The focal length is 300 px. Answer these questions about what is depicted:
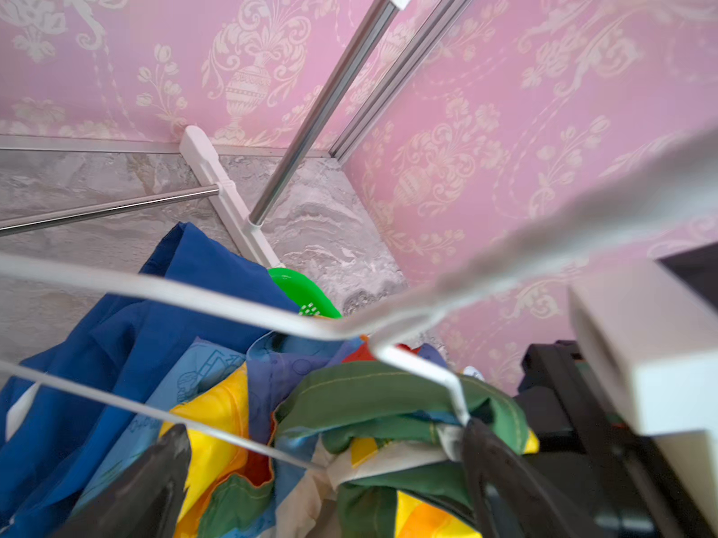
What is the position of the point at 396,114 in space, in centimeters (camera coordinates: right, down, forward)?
(8.5, -34.5, 72.6)

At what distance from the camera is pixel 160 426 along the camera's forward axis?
16.2cm

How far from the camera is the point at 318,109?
316 mm

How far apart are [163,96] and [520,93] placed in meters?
0.609

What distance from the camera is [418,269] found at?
2.556 ft

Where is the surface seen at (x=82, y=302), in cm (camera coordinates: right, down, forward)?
(-31.6, 3.6, 31.3)

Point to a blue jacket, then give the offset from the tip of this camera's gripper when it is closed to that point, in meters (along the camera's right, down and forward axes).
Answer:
(110, 336), offset (-0.165, -0.005, 0.100)

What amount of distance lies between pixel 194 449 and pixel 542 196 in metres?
0.645

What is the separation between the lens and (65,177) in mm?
356

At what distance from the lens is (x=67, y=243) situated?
1.075 feet

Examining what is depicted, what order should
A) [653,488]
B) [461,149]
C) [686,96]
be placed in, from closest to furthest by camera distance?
[653,488] → [686,96] → [461,149]

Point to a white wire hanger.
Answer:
[179, 288]

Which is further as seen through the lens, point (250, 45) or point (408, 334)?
point (250, 45)

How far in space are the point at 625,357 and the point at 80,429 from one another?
0.919 ft

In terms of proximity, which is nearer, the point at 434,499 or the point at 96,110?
the point at 434,499

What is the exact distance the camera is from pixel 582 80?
0.527 m

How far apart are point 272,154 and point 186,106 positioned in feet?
0.656

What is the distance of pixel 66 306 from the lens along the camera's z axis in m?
0.302

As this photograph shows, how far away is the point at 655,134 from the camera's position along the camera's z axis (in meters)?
0.493
